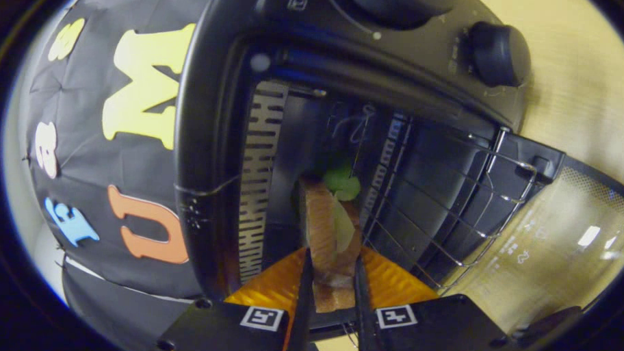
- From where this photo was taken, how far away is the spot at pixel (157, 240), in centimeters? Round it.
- Somewhere near 53 cm.
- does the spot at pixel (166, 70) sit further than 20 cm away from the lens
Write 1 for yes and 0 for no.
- 1
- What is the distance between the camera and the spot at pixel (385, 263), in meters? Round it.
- The camera is 0.11 m from the spot at pixel (385, 263).
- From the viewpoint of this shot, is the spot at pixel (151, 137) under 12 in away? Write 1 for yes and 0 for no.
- 0
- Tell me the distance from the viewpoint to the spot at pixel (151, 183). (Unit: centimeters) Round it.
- Around 47 cm.
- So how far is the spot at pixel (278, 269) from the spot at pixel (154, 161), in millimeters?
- Best guess: 523 mm.
